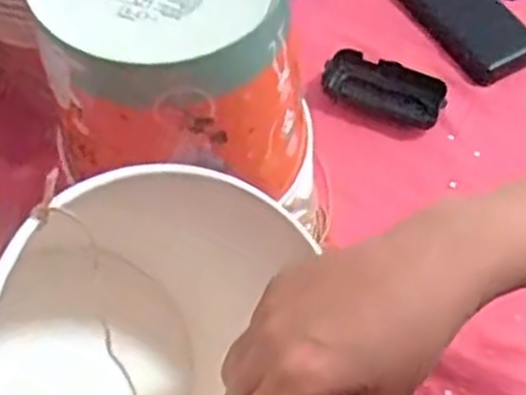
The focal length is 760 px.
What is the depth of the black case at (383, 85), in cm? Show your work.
Opposite edges: (324, 67), (441, 111)
Real size ≈ 11.5 cm
Size in pixels = √((441 - 324)² + (111 - 67)²) = 125 px
Distance from the camera = focal length · real size / size in pixels = 760 · 11.5 / 125 = 69.9 cm
